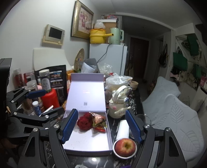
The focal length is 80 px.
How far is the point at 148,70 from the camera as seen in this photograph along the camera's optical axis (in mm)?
3122

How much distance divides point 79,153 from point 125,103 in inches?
12.81

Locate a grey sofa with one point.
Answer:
(174, 110)

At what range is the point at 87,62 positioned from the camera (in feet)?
2.10

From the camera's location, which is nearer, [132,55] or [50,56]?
[50,56]

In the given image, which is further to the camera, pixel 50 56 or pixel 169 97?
pixel 50 56

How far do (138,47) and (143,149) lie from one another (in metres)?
3.92

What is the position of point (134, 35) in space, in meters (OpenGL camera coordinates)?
(1.508, 2.414, -2.839)

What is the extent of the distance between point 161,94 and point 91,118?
710 mm

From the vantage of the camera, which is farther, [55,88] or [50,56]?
[50,56]

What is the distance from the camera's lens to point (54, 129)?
0.192 feet

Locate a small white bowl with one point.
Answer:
(119,156)

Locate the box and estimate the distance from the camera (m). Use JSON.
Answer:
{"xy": [88, 141], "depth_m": 0.301}

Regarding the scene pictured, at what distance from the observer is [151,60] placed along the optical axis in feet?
9.23

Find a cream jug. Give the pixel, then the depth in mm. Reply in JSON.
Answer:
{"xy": [118, 107], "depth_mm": 392}

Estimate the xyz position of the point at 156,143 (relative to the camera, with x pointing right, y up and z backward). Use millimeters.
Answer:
(316, -314, -290)

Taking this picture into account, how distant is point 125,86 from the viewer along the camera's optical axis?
0.39m

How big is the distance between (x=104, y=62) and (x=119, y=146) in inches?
38.63

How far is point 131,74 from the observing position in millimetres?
1208

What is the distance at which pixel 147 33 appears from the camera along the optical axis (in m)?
2.06

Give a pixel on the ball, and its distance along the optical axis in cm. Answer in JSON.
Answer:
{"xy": [85, 122], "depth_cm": 34.7}

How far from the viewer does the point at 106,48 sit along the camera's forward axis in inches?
37.14

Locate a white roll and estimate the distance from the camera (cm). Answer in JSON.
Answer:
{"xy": [123, 129], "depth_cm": 34.6}
